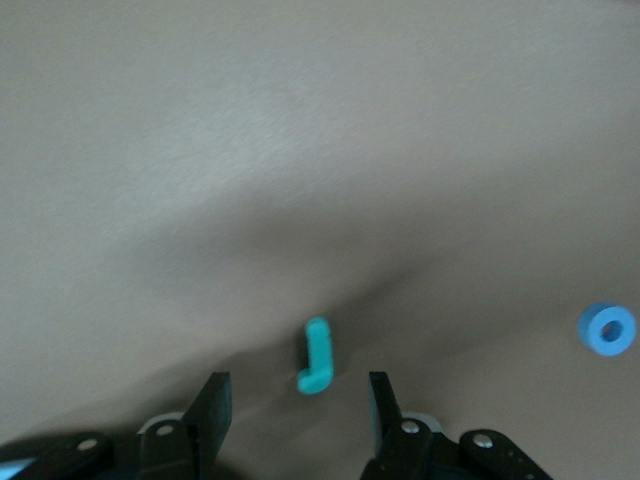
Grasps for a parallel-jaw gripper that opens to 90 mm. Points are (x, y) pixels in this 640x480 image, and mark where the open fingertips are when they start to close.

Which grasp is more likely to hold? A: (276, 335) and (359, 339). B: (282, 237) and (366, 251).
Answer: A

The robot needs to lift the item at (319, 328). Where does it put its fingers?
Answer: [[279, 350], [354, 357]]

